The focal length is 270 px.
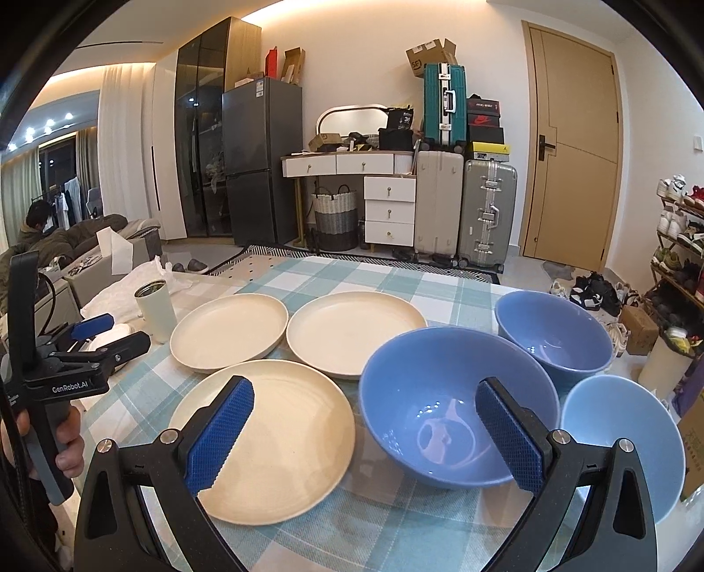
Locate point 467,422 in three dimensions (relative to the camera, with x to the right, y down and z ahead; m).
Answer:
(0.115, 0.132, 0.266)

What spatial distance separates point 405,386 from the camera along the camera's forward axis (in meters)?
0.28

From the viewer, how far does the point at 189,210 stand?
2.70 meters

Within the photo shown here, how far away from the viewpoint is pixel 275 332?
0.42 meters

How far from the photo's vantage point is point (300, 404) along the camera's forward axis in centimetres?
29.9

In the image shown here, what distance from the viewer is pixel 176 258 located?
2.29 metres

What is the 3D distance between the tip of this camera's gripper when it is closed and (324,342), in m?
0.29

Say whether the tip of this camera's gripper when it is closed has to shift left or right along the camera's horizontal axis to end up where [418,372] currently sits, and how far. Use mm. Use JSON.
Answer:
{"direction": "right", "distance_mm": 59}

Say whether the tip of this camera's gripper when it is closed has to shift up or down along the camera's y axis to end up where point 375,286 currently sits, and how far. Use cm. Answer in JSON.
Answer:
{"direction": "up", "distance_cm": 7.3}

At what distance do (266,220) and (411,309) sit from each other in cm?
222.1

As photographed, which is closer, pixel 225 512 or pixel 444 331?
pixel 225 512

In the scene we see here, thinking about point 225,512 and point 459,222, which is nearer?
point 225,512

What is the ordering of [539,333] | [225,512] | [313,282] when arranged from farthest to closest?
1. [313,282]
2. [539,333]
3. [225,512]

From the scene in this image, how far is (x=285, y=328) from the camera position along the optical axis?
420mm

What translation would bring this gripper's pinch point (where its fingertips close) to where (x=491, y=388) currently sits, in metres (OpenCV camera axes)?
(0.047, -0.004, -0.038)

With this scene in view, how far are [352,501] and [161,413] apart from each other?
0.916ft

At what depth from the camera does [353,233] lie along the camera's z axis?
2.28 metres

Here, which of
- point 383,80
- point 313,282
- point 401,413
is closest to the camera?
point 401,413

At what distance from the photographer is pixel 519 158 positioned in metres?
1.87

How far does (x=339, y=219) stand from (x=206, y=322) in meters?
1.86

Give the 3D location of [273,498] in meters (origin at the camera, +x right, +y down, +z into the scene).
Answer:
(-0.086, 0.183, 0.194)

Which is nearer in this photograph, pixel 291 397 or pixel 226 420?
pixel 226 420

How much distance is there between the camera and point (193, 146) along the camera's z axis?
2246 millimetres

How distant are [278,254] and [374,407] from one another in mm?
2152

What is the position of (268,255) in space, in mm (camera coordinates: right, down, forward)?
(-829, -411, 2190)

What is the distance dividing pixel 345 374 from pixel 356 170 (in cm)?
189.1

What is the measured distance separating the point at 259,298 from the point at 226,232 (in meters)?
2.70
